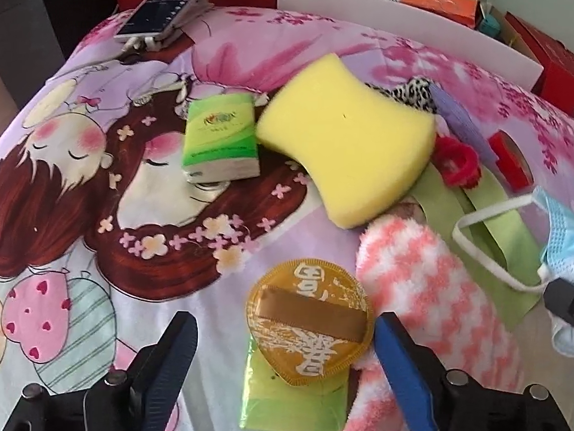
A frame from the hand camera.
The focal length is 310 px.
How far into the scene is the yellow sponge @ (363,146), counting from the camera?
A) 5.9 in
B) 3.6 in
A)

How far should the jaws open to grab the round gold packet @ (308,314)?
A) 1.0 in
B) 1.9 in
B)

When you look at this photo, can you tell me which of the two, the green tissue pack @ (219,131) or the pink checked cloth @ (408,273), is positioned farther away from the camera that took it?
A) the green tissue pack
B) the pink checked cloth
A)

